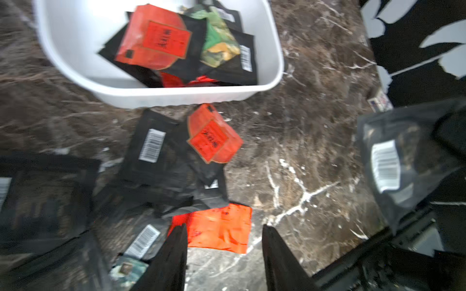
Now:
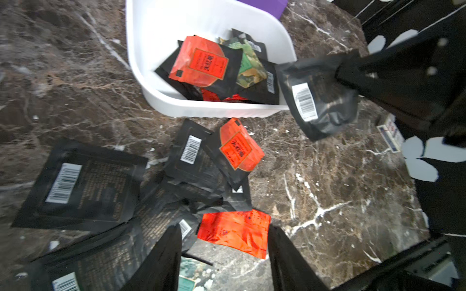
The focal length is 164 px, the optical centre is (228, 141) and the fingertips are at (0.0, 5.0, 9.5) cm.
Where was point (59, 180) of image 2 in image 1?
out of view
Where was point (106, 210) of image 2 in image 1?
[48, 226]
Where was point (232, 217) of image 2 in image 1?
[206, 216]
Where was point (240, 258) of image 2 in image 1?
[218, 255]
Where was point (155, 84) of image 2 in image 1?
[100, 71]
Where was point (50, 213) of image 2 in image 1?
out of view
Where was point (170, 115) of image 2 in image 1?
[124, 107]
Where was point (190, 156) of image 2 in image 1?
[151, 153]
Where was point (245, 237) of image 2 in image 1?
[222, 234]
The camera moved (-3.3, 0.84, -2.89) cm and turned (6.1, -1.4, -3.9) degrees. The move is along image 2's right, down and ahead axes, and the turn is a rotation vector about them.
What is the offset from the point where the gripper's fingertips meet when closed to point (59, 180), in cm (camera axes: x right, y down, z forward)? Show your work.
Match in image 1: out of view, so can't triangulate
Depth ≈ 16.0 cm
Right of the camera ≈ -16.6 cm
Down from the camera ≈ 3.6 cm
From the fingertips = (right, down, depth) − fingertips = (-16.6, 3.6, 16.0) − (0.0, 5.0, 9.5) = (-16.6, -1.4, 6.5) cm
Would closing now pinch that exact spot? no
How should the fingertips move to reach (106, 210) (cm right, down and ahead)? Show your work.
Match in image 1: (48, 226)
Lens distortion: small
With the camera's turn undone = (48, 226) rotated by (-6.1, 1.4, 3.9) degrees = (40, 234)
Shift in x = 40 − 106 = -66 px
Pixels from centre = 40 − 228 = -188 px
Depth = (focal length × move right − pixels from centre × move ahead) / shift = (164 × (-3.3) − (-188) × (-2.89)) / (-66) = (-541.2 − 543.32) / (-66) = -1084.52 / (-66) = 16.4 cm
Right of the camera ≈ -12.3 cm
Down from the camera ≈ 6.5 cm
From the fingertips = (right, down, depth) − fingertips = (-12.3, 6.5, 16.4) − (0.0, 5.0, 9.5) = (-12.3, 1.5, 6.9) cm
Would closing now pinch that exact spot? no
